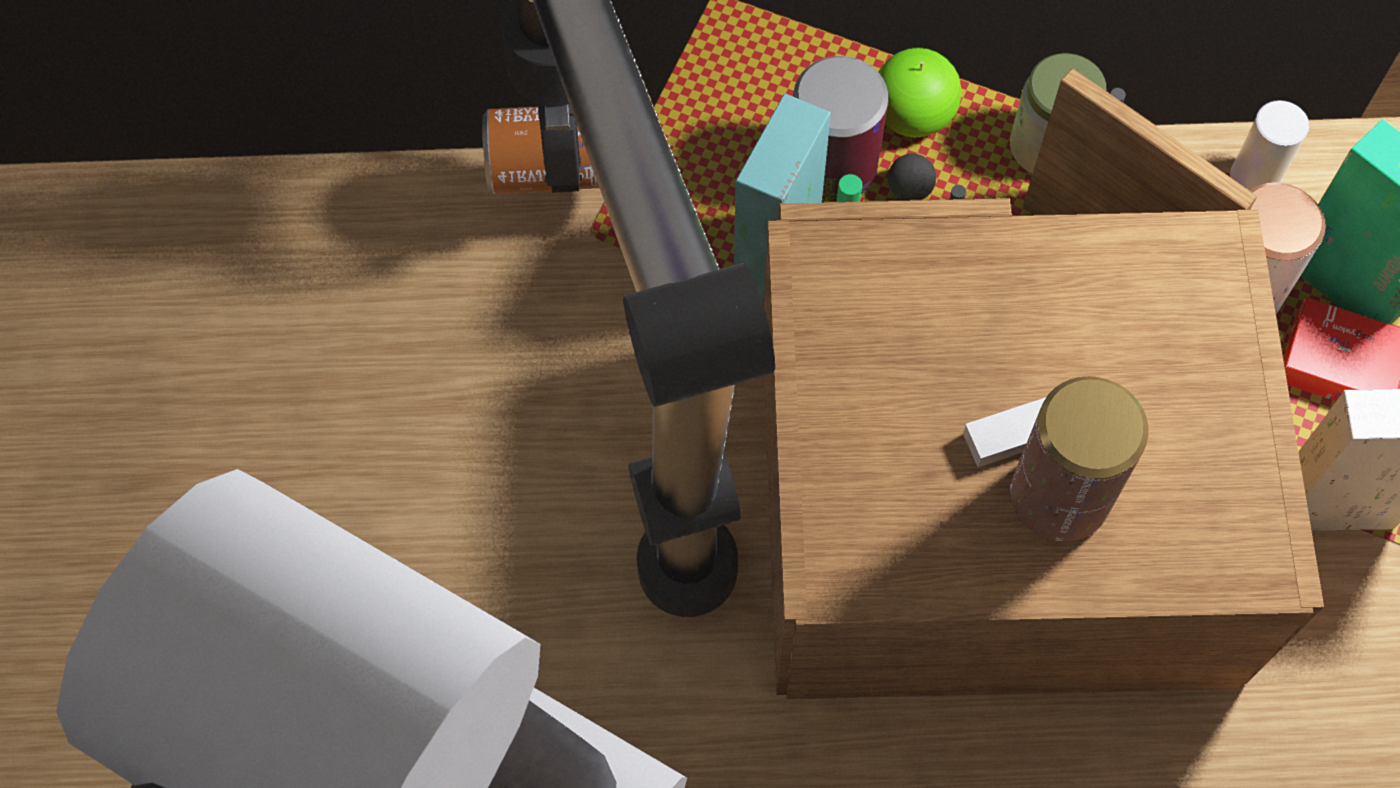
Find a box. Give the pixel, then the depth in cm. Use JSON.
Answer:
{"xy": [1340, 352], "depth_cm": 142.5}

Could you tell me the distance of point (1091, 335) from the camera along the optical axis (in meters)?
1.26

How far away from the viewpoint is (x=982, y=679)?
1.31 m

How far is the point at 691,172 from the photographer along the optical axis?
152.9 cm

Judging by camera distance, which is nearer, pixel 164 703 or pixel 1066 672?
pixel 164 703

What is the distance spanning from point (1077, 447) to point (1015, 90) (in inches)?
41.34

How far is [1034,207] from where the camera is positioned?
1498mm

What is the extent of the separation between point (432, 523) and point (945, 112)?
0.53m

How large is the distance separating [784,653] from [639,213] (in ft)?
1.35

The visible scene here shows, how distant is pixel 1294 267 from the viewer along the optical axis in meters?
1.37

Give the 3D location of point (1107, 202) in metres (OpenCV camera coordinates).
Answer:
(0.314, -0.147, 1.416)

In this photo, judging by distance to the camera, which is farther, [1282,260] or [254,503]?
[1282,260]

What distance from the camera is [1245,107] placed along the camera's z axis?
6.932 feet

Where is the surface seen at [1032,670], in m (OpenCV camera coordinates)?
(0.233, 0.194, 1.289)

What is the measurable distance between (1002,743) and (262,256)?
0.70 m

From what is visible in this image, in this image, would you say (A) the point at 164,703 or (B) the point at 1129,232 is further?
(B) the point at 1129,232

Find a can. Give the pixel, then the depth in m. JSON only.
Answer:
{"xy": [1078, 458], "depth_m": 1.088}

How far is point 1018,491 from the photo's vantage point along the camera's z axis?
3.868 ft

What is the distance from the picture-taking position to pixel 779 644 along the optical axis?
50.03 inches
